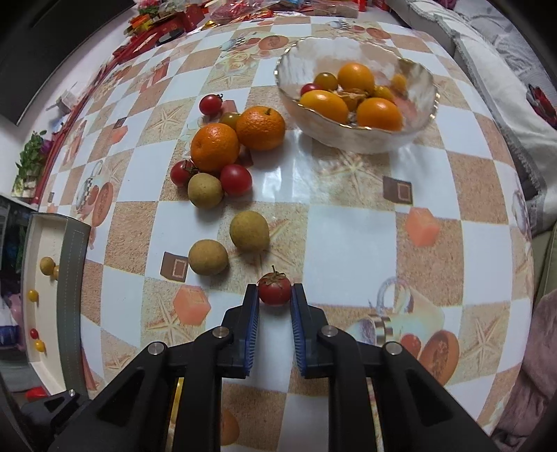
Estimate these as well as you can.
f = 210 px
Query: In this picture, how far from the camera is the spot at (186, 87), in centimeters? Reply in plain English.
Result: It's about 20.0 centimeters away.
Query: How far is it from the spot at (367, 337) over to the spot at (264, 71), in centimeters? Reply in plain English.
Result: approx 26.5 centimeters
Query: Is the spot at (133, 187) less than 30 centimeters from the camera? Yes or no?
Result: Yes.
Query: Given 20 centimeters, is the spot at (367, 337) nearer the camera than that? Yes or no?
Result: Yes.
Query: How far into the scene is the spot at (149, 331), counting from the camera, in centimeters? Reply in plain English.
Result: 14.1 centimeters, roughly.
Query: checking depth order, the spot at (342, 266) or the spot at (264, 71) nearer the camera? Reply in plain English.
Result: It's the spot at (342, 266).
